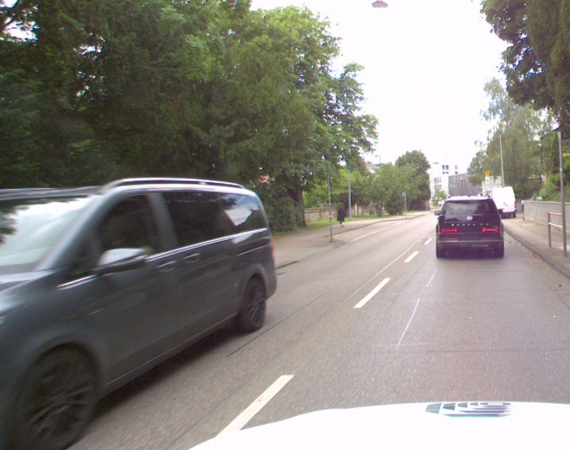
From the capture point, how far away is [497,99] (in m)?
57.8

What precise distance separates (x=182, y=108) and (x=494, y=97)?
43413mm

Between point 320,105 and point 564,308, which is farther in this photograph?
point 320,105

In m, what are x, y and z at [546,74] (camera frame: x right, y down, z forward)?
(4.90, -2.86, 9.07)

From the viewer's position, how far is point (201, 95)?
78.8ft

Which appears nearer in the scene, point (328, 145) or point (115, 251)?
point (115, 251)

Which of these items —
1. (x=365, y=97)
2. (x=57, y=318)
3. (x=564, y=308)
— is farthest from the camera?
(x=365, y=97)

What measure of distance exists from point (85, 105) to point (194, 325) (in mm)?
7552

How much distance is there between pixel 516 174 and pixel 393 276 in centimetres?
5136

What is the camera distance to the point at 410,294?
8167 millimetres

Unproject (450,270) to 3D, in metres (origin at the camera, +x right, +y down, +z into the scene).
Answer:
(3.43, 0.97, 10.71)

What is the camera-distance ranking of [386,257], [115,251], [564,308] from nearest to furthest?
[115,251], [564,308], [386,257]

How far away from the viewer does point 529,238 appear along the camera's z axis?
649 inches

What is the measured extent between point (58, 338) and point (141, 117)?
9.79 metres

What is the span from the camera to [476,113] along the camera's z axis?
56909mm

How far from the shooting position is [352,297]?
322 inches

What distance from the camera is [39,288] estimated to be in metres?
4.47

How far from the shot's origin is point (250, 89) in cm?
2385

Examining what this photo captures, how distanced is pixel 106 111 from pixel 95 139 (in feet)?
11.0

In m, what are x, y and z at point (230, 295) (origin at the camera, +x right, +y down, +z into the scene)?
(-0.52, 0.77, 6.46)

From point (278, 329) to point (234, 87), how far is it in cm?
1731

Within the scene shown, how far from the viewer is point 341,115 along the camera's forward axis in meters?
41.4
